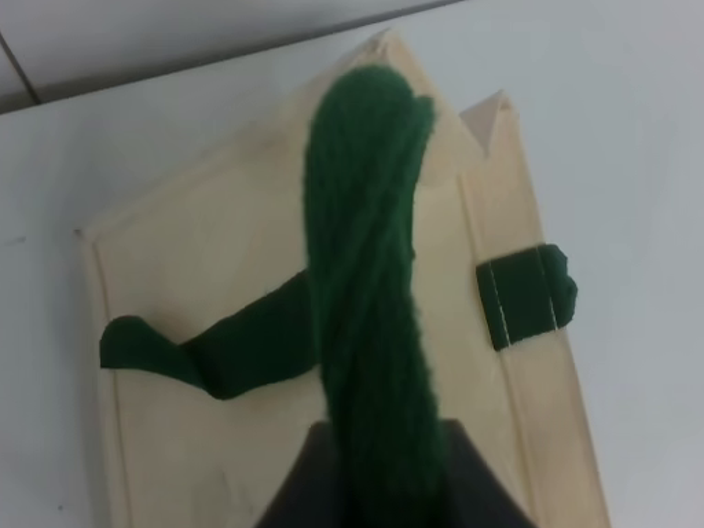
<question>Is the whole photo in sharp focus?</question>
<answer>No, the image is rather soft, and the dark shapes at the bottom edge are especially blurry.</answer>
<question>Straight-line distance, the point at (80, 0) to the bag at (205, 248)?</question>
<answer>151 mm.</answer>
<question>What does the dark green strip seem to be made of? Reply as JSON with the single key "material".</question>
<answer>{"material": "fabric"}</answer>
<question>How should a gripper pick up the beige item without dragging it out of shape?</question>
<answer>Pinch a fold of it gently and lift slowly, since it looks soft and floppy.</answer>
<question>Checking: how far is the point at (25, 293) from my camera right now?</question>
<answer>468 mm.</answer>
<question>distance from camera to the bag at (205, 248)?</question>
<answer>462 mm.</answer>
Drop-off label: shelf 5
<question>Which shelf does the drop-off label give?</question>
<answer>The label gives shelf 5.</answer>
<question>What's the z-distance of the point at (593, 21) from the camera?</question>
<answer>541 mm.</answer>
